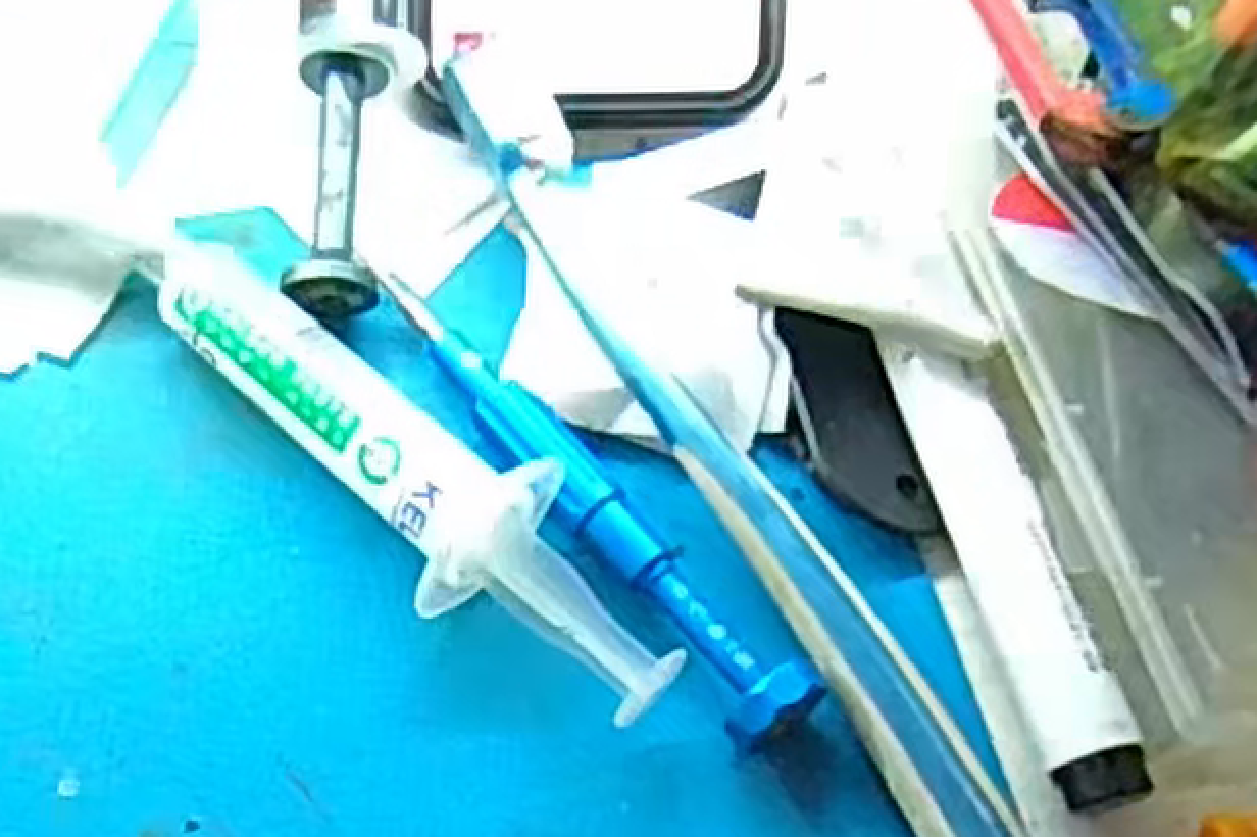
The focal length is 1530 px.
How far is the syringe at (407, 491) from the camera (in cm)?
26.1
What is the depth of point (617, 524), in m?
0.255
